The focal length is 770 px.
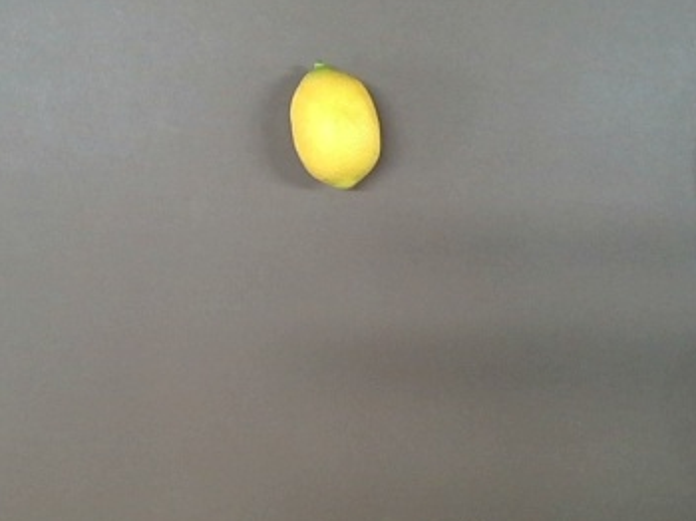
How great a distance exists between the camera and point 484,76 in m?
0.610

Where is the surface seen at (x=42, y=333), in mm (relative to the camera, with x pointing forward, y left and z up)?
(603, 249, -59)

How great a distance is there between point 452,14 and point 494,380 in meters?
0.292

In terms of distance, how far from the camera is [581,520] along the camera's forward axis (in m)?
0.672

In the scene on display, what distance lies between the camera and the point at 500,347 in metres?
0.644

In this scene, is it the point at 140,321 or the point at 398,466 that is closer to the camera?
the point at 140,321

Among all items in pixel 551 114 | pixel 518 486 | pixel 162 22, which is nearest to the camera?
pixel 162 22

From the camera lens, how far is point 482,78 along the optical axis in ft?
2.003

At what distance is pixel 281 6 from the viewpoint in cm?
58.7

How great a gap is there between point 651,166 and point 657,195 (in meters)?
0.024

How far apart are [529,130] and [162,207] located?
0.294 metres

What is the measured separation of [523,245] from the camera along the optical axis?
633mm

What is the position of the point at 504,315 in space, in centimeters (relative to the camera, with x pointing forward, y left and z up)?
(64.0, -12.4, -4.4)

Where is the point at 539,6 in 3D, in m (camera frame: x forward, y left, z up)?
(0.607, -0.144, 0.193)

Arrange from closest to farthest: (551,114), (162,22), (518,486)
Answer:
1. (162,22)
2. (551,114)
3. (518,486)

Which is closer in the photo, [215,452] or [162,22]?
[162,22]

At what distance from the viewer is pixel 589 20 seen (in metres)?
0.613

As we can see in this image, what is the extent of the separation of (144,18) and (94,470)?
0.369 meters

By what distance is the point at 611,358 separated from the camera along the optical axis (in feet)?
2.148

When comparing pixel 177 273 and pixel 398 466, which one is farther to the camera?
pixel 398 466

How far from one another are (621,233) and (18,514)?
54.8 cm

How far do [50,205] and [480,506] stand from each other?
43.3 cm

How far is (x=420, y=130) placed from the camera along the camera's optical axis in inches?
24.07
